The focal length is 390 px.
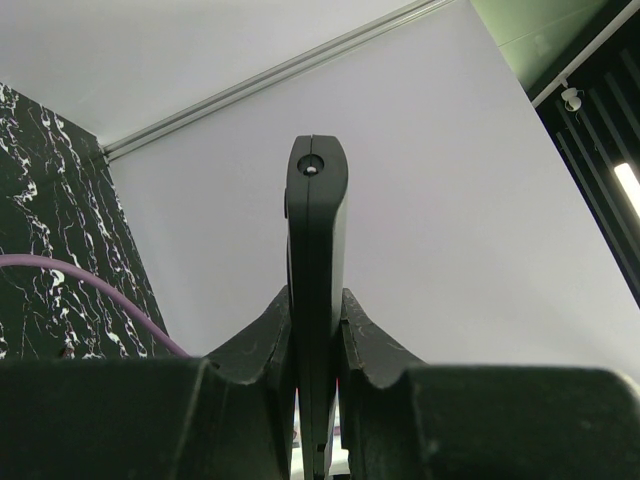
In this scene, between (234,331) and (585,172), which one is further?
(585,172)

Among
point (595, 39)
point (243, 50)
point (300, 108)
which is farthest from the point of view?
point (595, 39)

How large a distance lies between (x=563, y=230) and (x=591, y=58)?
176.8cm

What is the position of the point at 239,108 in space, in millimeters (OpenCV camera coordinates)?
(-200, -329, 947)

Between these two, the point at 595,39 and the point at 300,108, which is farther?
the point at 595,39

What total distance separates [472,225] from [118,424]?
35.37 inches

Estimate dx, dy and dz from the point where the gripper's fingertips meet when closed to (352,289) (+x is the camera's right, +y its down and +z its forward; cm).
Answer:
(7.1, 8.3, 72.2)

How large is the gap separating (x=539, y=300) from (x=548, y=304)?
0.020 metres

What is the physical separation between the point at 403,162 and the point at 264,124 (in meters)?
0.343

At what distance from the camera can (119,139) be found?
94.3cm

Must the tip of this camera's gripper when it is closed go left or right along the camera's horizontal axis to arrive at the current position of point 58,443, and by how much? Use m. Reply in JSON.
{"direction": "left", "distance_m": 0.019}

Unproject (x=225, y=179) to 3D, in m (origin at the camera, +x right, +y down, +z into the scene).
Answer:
(-0.229, -0.153, 0.930)

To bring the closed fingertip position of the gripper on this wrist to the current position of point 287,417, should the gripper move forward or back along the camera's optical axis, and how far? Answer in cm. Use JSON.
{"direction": "back", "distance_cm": 6.1}

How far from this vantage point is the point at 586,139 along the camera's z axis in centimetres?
220.9

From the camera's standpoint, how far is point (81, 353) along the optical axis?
57.0cm

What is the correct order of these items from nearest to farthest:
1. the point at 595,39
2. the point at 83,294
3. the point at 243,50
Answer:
1. the point at 83,294
2. the point at 243,50
3. the point at 595,39

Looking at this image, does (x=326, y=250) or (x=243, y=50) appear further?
(x=243, y=50)

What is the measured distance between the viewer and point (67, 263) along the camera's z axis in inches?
24.43

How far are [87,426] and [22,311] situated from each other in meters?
0.607

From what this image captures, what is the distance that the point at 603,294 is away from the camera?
32.15 inches

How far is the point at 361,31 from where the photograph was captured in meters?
0.910

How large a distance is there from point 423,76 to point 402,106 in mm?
89

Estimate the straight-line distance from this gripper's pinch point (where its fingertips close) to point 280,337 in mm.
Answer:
57

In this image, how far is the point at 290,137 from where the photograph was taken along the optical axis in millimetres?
926

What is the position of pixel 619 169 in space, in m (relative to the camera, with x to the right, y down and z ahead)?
(1.569, -0.391, 2.030)

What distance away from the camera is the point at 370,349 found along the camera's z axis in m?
0.085

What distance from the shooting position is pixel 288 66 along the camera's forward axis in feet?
3.023
